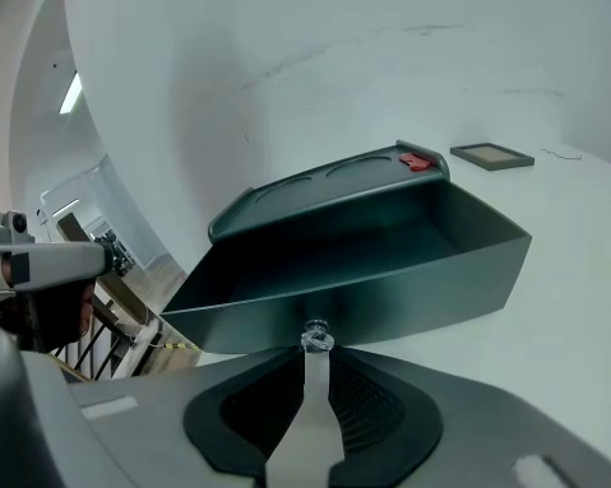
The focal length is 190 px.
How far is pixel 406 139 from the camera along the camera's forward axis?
384mm

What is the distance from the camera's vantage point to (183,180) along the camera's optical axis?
0.541 metres

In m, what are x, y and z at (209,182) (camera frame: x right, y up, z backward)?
(-0.281, 0.181, -0.532)

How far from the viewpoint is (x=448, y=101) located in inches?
12.24

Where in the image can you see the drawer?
[357,272]

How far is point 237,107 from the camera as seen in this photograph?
0.408 meters

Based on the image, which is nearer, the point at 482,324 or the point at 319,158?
the point at 482,324

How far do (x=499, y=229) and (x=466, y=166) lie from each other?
1.094 ft

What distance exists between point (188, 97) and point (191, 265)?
610mm

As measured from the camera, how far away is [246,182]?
51.5 centimetres

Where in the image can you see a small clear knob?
(315, 342)

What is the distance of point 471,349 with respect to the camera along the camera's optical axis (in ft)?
0.323

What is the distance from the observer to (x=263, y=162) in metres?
0.477

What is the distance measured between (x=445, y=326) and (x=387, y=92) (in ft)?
1.492

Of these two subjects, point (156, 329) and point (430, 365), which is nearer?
point (430, 365)

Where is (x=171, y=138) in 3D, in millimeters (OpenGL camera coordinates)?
(-389, 309, -468)

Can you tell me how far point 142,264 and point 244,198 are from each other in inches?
193.10

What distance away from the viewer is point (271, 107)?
39.9 centimetres

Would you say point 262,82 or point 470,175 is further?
point 262,82
